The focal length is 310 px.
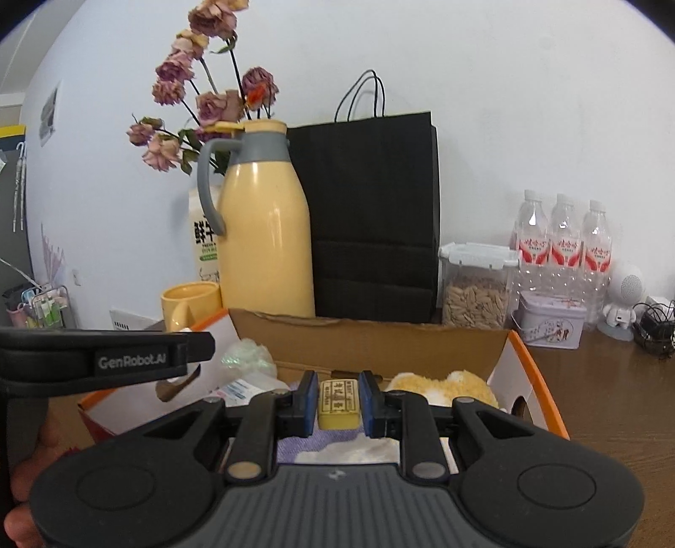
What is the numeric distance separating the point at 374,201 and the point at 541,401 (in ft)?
1.188

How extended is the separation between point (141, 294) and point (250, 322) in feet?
2.663

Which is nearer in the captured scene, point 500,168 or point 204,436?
point 204,436

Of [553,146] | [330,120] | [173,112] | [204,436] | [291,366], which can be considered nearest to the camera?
[204,436]

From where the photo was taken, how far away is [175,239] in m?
0.788

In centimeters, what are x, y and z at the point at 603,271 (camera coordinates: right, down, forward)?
(43.9, -5.4, 38.0)

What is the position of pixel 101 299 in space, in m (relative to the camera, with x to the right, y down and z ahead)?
(-1.027, -0.021, 1.085)

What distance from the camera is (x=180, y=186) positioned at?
0.727 m

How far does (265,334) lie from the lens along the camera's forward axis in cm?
36.2

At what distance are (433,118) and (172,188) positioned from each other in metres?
0.686

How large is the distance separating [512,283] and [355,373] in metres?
0.248

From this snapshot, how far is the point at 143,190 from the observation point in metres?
0.790

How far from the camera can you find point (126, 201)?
0.839 meters

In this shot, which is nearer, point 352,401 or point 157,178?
point 352,401

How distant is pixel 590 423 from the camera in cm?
22.4

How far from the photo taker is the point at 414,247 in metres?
0.444

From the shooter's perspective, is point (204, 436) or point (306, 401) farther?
point (306, 401)

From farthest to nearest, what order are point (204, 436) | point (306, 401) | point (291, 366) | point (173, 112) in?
point (173, 112)
point (291, 366)
point (306, 401)
point (204, 436)

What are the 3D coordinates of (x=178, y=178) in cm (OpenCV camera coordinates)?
(-43.2, -34.1, 72.3)

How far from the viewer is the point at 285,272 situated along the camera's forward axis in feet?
1.348

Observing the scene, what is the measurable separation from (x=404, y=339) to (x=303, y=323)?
11.1cm

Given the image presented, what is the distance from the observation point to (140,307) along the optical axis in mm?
963

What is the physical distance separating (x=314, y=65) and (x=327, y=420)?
0.659m
